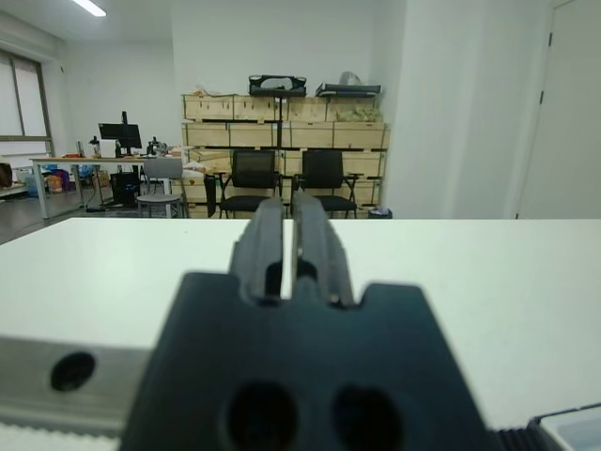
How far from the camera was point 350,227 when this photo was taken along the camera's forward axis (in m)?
0.626

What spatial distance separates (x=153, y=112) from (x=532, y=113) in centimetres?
479.6

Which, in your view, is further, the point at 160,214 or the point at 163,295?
the point at 160,214

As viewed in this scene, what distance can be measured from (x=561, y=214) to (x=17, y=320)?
3.437 meters

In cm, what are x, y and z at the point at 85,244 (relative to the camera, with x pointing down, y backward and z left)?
(3.2, -50.7, 36.9)

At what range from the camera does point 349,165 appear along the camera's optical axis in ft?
11.115

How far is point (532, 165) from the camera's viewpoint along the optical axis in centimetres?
271.7

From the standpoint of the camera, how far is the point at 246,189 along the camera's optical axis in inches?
113.09

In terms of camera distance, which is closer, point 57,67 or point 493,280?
point 493,280

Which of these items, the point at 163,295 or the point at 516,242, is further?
the point at 516,242

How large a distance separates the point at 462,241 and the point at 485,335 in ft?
1.029

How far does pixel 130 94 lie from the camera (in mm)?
4157

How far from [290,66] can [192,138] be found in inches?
57.66

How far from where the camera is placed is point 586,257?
0.464 meters

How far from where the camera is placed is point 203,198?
2.826 meters

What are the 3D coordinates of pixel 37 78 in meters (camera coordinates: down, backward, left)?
(-2.434, -4.387, 4.079)

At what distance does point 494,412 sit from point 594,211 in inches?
115.74

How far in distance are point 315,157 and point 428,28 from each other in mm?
1658

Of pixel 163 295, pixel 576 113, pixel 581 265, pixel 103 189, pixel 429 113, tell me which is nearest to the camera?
pixel 163 295

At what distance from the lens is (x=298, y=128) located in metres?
3.199

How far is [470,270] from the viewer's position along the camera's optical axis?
1.387 ft

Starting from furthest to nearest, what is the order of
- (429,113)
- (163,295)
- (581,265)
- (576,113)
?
(429,113)
(576,113)
(581,265)
(163,295)

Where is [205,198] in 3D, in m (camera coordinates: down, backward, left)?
(-0.292, -2.832, 0.833)
